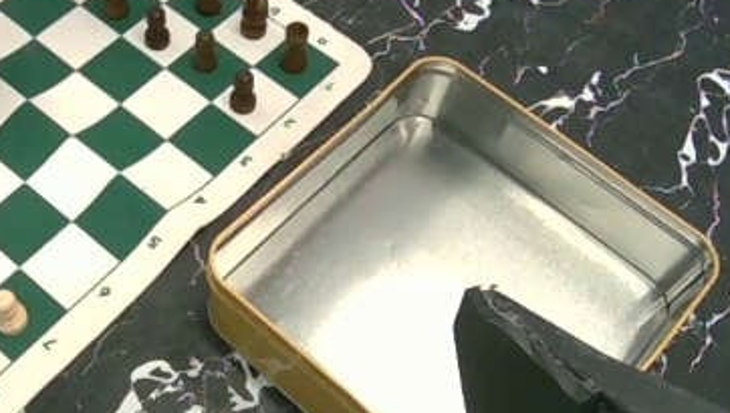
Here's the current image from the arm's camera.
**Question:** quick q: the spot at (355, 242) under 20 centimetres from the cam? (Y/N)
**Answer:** N

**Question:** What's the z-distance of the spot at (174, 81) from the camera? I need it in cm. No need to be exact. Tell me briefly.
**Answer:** The spot at (174, 81) lies at roughly 51 centimetres from the camera.

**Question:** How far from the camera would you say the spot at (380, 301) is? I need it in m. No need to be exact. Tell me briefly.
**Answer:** In camera coordinates, the spot at (380, 301) has a depth of 0.46 metres.

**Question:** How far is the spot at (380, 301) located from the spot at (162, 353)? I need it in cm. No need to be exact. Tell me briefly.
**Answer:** Measured point to point, the spot at (380, 301) and the spot at (162, 353) are 11 centimetres apart.

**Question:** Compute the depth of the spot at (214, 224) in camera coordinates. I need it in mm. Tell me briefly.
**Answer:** Seen from the camera, the spot at (214, 224) lies at a depth of 466 millimetres.

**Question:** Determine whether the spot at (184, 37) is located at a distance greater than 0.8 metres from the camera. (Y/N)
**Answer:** N

